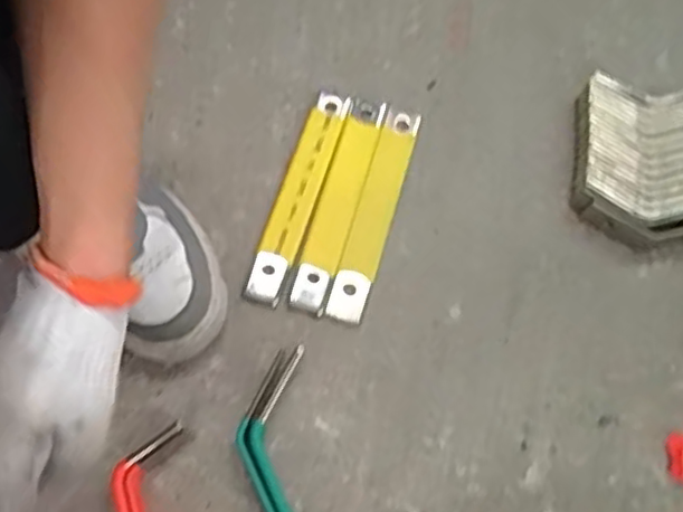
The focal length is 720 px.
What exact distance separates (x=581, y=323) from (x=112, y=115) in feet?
1.26

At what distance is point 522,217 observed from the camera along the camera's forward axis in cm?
58.3

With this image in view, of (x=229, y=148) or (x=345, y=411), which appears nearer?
(x=345, y=411)

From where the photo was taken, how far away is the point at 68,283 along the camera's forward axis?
325mm

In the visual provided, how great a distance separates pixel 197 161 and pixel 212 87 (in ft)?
0.22

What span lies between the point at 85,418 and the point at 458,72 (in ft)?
1.40

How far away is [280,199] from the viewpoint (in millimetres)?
571

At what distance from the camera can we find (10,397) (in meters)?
0.32

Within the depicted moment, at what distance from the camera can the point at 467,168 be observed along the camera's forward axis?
0.59 metres

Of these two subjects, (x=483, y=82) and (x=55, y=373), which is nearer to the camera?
(x=55, y=373)

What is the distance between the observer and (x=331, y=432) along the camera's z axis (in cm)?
52.0

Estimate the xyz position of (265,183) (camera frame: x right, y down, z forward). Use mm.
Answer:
(-61, -58, 578)

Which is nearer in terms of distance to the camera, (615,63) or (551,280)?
(551,280)

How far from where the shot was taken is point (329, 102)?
59.2cm

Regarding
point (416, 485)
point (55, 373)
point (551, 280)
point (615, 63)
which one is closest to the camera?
point (55, 373)

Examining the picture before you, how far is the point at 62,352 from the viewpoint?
1.057ft

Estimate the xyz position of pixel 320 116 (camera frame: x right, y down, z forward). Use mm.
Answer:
(-18, -113, 587)

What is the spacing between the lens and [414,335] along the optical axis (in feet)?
1.80

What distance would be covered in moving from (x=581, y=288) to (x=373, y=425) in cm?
19.5

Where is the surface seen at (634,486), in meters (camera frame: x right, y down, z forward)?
(0.213, 0.168, 0.528)

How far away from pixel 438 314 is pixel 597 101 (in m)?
0.21

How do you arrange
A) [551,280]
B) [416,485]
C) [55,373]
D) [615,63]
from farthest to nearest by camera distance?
[615,63], [551,280], [416,485], [55,373]

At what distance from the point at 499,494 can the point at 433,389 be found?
8.7 cm
